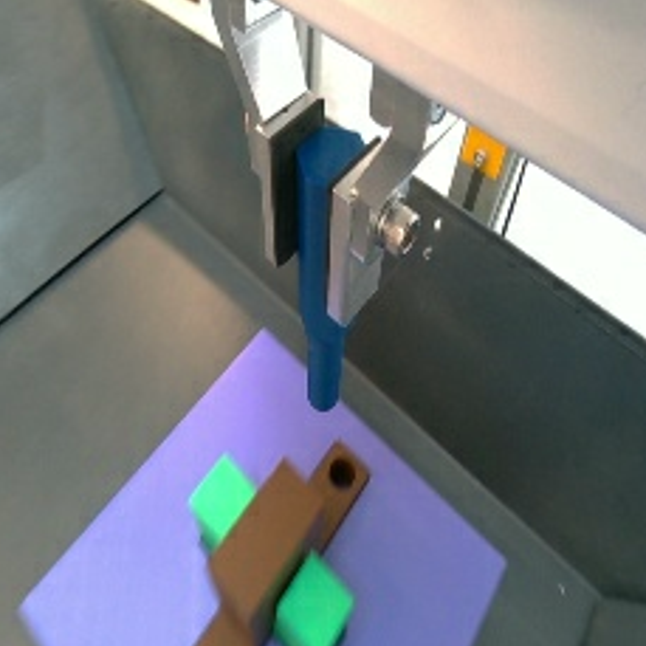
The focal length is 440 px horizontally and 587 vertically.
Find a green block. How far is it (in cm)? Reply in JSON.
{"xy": [314, 613], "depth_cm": 23.1}
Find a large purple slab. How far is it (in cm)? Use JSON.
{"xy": [114, 619], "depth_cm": 27.8}
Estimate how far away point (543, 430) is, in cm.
33.1
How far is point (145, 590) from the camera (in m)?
0.286
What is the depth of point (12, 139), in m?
0.452
